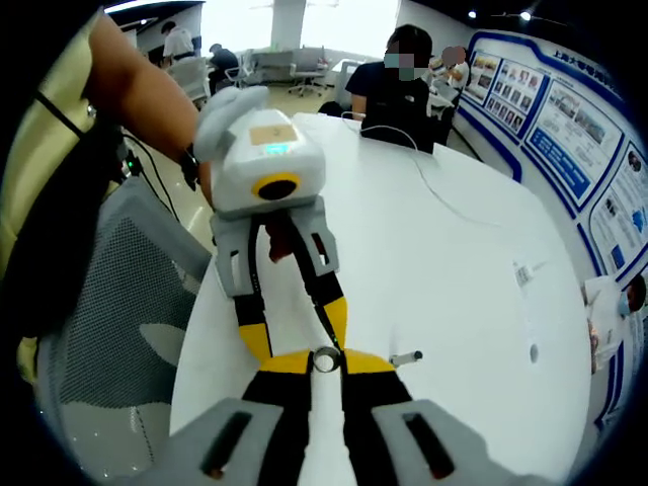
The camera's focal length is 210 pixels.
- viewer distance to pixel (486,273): 32 cm
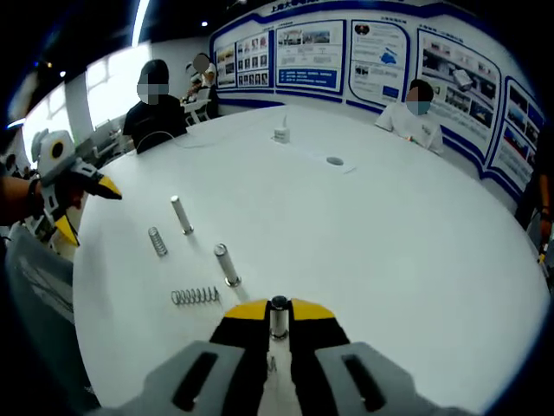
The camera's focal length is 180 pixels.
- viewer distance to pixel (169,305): 15 cm
